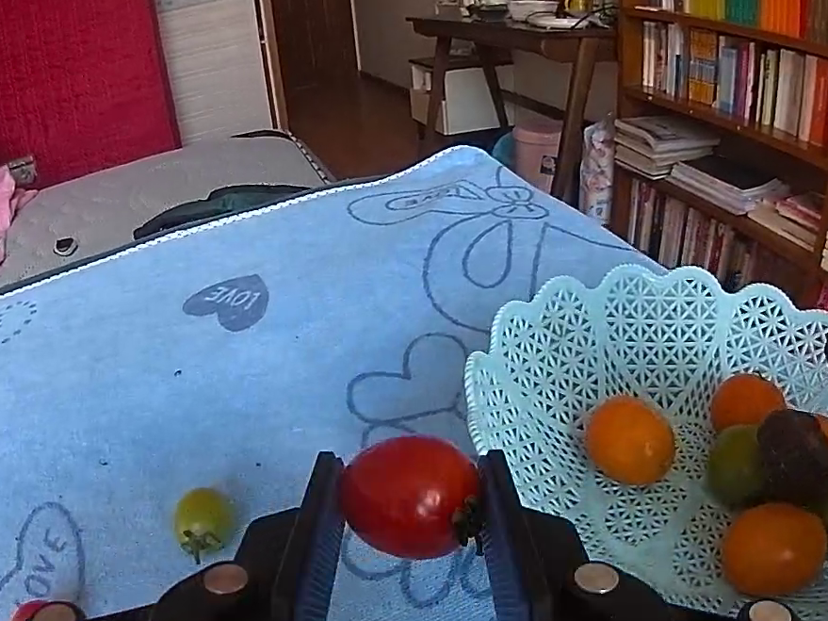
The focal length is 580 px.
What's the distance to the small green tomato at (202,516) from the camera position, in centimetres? Approximately 22.1 centimeters
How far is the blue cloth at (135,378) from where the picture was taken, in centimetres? Approximately 33.2 centimeters
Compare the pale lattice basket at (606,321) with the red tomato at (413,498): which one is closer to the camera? The red tomato
